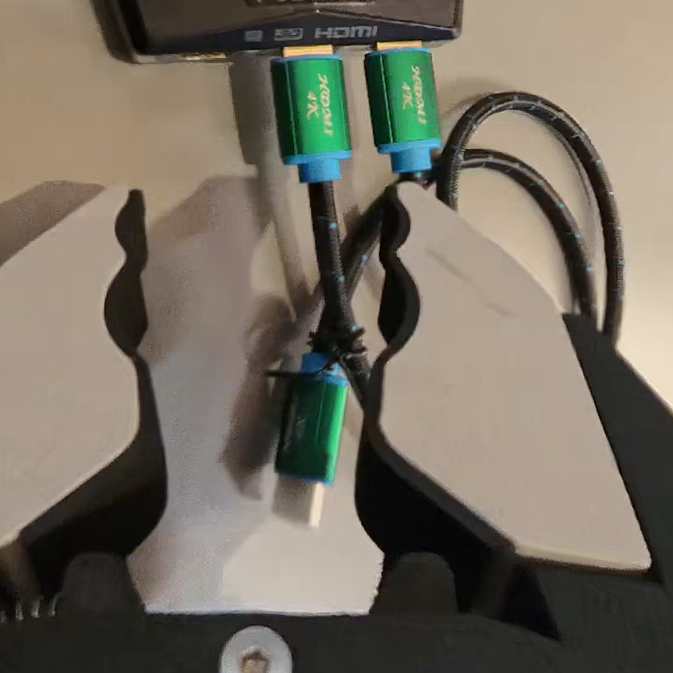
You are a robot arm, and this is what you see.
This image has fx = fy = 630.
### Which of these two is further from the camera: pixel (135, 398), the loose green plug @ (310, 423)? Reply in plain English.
As for pixel (135, 398) and the loose green plug @ (310, 423), the farther away is the loose green plug @ (310, 423).

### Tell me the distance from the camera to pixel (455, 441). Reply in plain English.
In this image, the depth of pixel (455, 441) is roughly 7.8 cm.

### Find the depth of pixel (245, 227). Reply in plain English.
The camera is separated from pixel (245, 227) by 17.1 cm.

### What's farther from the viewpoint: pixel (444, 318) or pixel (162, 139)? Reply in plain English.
Ranking pixel (444, 318) and pixel (162, 139) by depth, the farther comes out as pixel (162, 139).

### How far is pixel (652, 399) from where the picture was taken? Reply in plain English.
The picture puts pixel (652, 399) at a depth of 8.6 cm.

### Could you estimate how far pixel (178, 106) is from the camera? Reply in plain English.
In this image, the depth of pixel (178, 106) is roughly 15.6 cm.

